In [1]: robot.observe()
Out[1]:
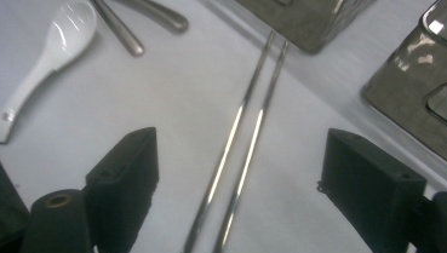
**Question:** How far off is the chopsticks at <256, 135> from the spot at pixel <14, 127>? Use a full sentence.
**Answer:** The distance separating the spot at pixel <14, 127> and the chopsticks at <256, 135> is roughly 19.1 cm.

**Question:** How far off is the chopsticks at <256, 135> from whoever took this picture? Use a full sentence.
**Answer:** The chopsticks at <256, 135> appear at a camera distance of 20.1 cm.

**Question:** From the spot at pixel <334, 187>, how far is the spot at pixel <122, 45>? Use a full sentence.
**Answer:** A straight line from the spot at pixel <334, 187> to the spot at pixel <122, 45> would be 21.2 cm long.

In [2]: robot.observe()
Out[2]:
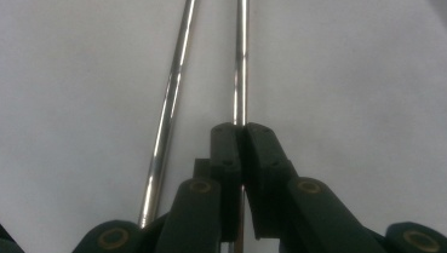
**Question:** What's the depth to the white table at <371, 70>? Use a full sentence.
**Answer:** The camera depth at the white table at <371, 70> is 12.0 cm.

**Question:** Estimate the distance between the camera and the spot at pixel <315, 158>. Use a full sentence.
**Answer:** The depth of the spot at pixel <315, 158> is 12.3 cm.

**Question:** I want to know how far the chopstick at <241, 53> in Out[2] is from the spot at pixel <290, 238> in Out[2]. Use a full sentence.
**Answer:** The 3D distance between the chopstick at <241, 53> in Out[2] and the spot at pixel <290, 238> in Out[2] comes to 8.0 cm.

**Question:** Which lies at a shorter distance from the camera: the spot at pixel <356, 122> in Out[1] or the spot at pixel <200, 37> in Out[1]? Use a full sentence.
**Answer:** Of the spot at pixel <200, 37> in Out[1] and the spot at pixel <356, 122> in Out[1], the one nearer the lens is the spot at pixel <356, 122> in Out[1].

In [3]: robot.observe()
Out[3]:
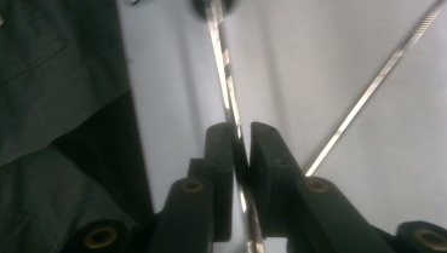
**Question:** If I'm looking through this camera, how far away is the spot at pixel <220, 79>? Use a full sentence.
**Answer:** The depth of the spot at pixel <220, 79> is 16.9 cm.

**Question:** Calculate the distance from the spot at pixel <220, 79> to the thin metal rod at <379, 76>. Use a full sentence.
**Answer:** The vector from the spot at pixel <220, 79> to the thin metal rod at <379, 76> has a length of 10.2 cm.

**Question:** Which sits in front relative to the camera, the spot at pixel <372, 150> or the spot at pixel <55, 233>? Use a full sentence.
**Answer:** Of the spot at pixel <372, 150> and the spot at pixel <55, 233>, the shallower in depth is the spot at pixel <372, 150>.

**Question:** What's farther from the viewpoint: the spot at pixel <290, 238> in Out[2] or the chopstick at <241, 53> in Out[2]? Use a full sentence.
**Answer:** Between the spot at pixel <290, 238> in Out[2] and the chopstick at <241, 53> in Out[2], the more distant from the lens is the chopstick at <241, 53> in Out[2].

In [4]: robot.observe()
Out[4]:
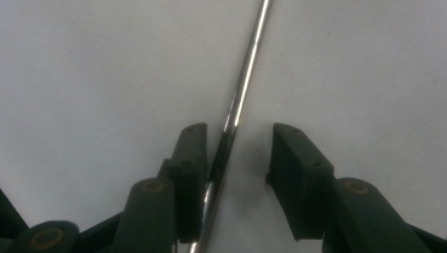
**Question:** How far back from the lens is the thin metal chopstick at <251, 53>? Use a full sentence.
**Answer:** From the lens, the thin metal chopstick at <251, 53> is about 10.8 cm away.

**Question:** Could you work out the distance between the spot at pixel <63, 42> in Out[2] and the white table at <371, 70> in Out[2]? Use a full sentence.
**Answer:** Measured point to point, the spot at pixel <63, 42> in Out[2] and the white table at <371, 70> in Out[2] are 13.9 cm apart.

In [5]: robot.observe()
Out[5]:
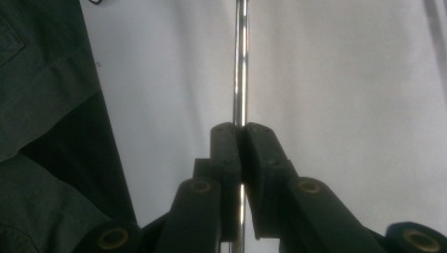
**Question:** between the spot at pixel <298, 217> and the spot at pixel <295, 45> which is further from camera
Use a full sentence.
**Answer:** For the spot at pixel <298, 217> versus the spot at pixel <295, 45>, the deeper object is the spot at pixel <295, 45>.

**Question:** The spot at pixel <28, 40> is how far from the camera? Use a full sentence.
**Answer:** The spot at pixel <28, 40> lies at roughly 19.8 cm from the camera.

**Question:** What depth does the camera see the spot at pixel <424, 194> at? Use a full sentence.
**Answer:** Along the camera's viewing axis, the spot at pixel <424, 194> is 17.9 cm out.

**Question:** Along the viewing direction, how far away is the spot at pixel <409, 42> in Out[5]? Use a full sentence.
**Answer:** The distance between the lens and the spot at pixel <409, 42> in Out[5] is 17.5 cm.

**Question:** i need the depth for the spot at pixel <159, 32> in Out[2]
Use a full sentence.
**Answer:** The photo places the spot at pixel <159, 32> in Out[2] at a depth of 11.6 cm.

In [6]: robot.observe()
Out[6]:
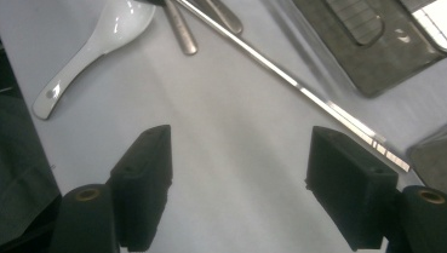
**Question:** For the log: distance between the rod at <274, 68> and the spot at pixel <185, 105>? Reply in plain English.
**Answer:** Straight-line distance, the rod at <274, 68> to the spot at pixel <185, 105>: 8.0 cm.

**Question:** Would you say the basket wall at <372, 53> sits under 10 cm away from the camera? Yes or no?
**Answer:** no

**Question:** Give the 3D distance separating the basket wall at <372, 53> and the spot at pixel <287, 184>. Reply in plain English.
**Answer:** Straight-line distance, the basket wall at <372, 53> to the spot at pixel <287, 184>: 11.1 cm.

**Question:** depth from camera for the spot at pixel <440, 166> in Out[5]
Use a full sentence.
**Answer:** The depth of the spot at pixel <440, 166> in Out[5] is 17.9 cm.

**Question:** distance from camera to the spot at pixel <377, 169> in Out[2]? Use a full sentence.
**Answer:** The spot at pixel <377, 169> in Out[2] appears at a camera distance of 12.4 cm.

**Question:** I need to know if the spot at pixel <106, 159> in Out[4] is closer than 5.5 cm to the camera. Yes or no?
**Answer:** no

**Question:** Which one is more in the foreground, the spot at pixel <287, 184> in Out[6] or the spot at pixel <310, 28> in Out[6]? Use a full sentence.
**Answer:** Comparing the spot at pixel <287, 184> in Out[6] and the spot at pixel <310, 28> in Out[6], the smaller distance from the camera belongs to the spot at pixel <287, 184> in Out[6].

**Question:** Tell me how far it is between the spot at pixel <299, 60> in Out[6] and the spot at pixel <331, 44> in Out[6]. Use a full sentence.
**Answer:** The straight-line distance between the spot at pixel <299, 60> in Out[6] and the spot at pixel <331, 44> in Out[6] is 2.8 cm.

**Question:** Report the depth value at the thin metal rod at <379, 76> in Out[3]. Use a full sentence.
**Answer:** The range from the camera to the thin metal rod at <379, 76> in Out[3] is 17.0 cm.

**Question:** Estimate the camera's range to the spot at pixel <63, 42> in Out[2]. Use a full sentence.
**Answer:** Looking through the camera, the spot at pixel <63, 42> in Out[2] is about 11.5 cm away.

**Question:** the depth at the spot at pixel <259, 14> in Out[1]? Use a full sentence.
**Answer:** The depth of the spot at pixel <259, 14> in Out[1] is 23.9 cm.

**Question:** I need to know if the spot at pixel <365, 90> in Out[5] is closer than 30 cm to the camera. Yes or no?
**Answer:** yes

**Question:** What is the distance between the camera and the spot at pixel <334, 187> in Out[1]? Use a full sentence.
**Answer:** The photo places the spot at pixel <334, 187> in Out[1] at a depth of 9.5 cm.

